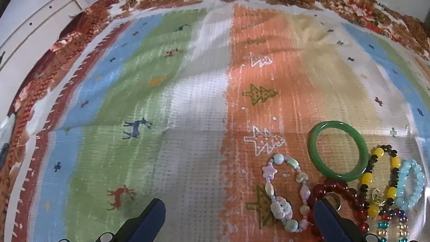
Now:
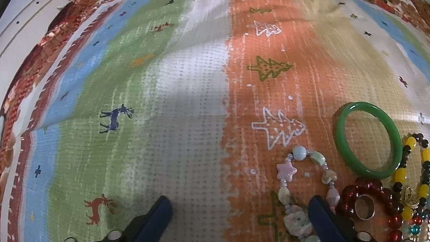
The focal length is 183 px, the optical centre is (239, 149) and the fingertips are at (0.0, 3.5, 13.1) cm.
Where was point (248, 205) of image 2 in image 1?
[239, 193]
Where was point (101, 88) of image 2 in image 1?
[123, 101]
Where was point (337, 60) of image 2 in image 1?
[316, 86]
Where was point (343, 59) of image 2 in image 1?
[322, 84]
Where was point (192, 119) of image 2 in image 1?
[199, 132]
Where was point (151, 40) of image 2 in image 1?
[164, 64]
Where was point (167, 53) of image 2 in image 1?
[178, 78]
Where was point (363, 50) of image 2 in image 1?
[342, 75]
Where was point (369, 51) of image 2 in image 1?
[348, 75]
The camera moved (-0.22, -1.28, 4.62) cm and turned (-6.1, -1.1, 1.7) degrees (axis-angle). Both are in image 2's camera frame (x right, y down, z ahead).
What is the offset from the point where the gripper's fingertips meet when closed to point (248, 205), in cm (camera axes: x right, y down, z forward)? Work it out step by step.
In image 1: (239, 193)
Lens distortion: small
Corrected for the turn = (239, 193) rotated by (6.1, 1.1, -1.7) degrees = (243, 173)
Parallax in y = 173 − 205 = -32 px
Pixels from centre = 173 − 149 = 24 px
Depth = (focal length × move down − pixels from centre × move ahead) ÷ parallax = (183 × (-1.28) − 24 × 4.62) ÷ (-32) = (-234.24 − 110.88) ÷ (-32) = -345.12 ÷ (-32) = 10.8 cm
Right of the camera = (x − centre x) × depth ÷ focal length = (248 − 239) × 10.8 ÷ 183 = 0.5 cm
Down from the camera = (y − centre y) × depth ÷ focal length = (205 − 149) × 10.8 ÷ 183 = 3.3 cm
Offset = (right, down, depth) − fingertips = (0.5, 3.3, 10.8) − (0.0, 3.5, 13.1) = (0.5, -0.2, -2.3) cm
Between the fingers? yes
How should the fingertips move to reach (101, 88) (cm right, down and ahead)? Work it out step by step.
In image 1: (123, 101)
Lens distortion: too large to triangulate
Depth ≈ 15.4 cm
Right of the camera ≈ -15.5 cm
Down from the camera ≈ -6.9 cm
Offset = (right, down, depth) − fingertips = (-15.5, -6.9, 15.4) − (0.0, 3.5, 13.1) = (-15.5, -10.4, 2.3) cm
Between the fingers? no
